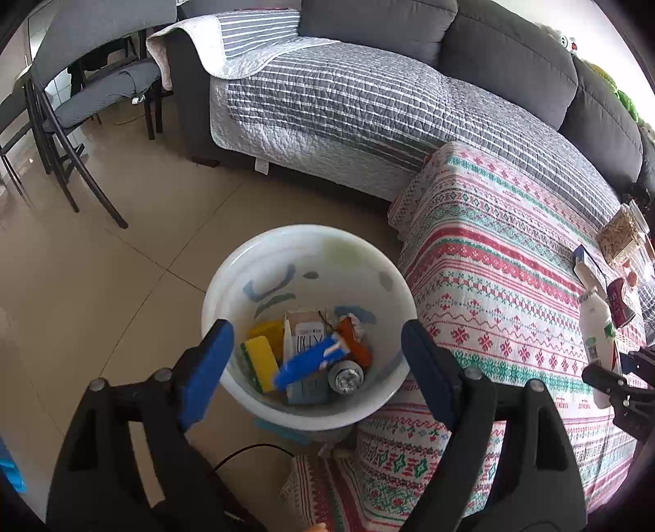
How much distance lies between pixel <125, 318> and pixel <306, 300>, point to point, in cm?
46.8 centimetres.
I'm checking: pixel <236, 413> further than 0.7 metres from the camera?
Nope.
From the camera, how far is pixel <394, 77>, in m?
0.408 metres.
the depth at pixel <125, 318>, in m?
0.465 metres.
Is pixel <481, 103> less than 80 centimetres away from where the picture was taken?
Yep.
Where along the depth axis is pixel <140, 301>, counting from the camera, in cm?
49.7 centimetres.
